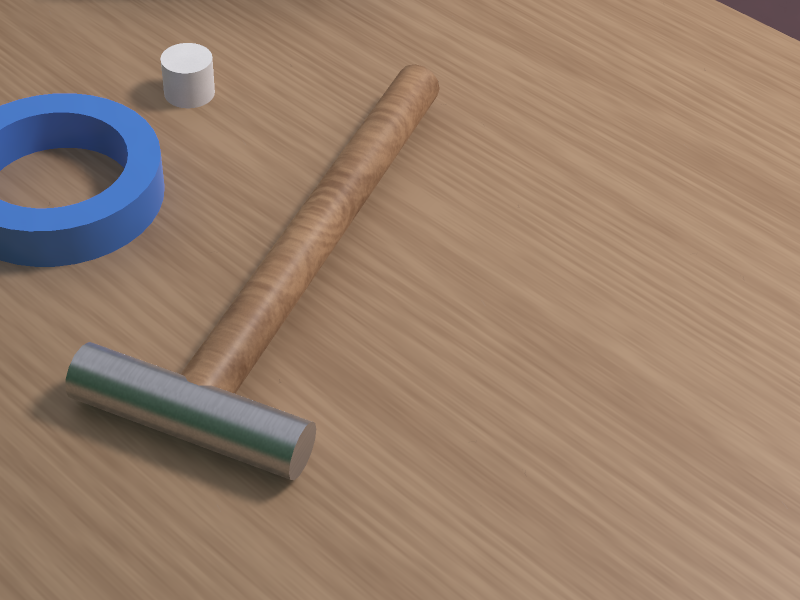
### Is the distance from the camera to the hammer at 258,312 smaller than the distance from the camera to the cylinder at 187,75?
yes

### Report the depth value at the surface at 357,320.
approx. 67.6 cm

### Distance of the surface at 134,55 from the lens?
approx. 81.9 cm

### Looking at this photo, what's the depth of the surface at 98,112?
approx. 74.3 cm

